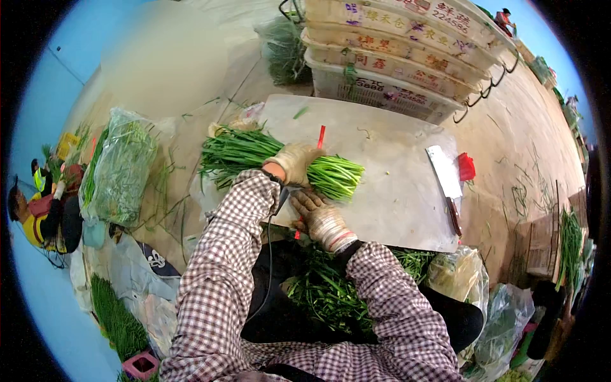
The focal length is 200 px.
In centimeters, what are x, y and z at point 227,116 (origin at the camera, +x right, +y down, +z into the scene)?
(-43.8, -45.1, 99.5)

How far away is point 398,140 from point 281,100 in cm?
39.4

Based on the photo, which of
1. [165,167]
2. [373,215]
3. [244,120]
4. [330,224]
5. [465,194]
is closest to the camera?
[330,224]

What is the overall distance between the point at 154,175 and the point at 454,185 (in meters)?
1.420

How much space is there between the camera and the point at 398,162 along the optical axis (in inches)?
20.38

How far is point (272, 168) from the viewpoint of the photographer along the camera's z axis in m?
0.408

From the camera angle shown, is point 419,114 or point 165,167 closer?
point 419,114

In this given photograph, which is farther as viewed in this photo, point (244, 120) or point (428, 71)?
point (244, 120)

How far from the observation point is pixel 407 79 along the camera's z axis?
52.2 centimetres

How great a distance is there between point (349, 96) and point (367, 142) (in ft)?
1.008

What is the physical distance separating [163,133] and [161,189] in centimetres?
40.6

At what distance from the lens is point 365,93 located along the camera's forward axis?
672 millimetres

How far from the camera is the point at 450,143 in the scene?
0.527m

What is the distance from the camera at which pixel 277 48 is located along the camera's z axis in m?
0.772

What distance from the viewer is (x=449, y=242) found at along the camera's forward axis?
1.468 ft

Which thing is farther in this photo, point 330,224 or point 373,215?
point 373,215

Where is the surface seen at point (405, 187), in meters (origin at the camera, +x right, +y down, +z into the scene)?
(0.282, -0.022, 0.496)

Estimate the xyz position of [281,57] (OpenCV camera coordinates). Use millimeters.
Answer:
(-116, -713, 817)

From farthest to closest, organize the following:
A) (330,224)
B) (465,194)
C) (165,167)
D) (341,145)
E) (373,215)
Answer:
(165,167) > (465,194) > (341,145) > (373,215) > (330,224)

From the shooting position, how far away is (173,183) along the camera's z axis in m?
0.891

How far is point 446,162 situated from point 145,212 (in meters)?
1.471

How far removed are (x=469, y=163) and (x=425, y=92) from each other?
0.997 feet

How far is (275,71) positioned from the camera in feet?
3.045
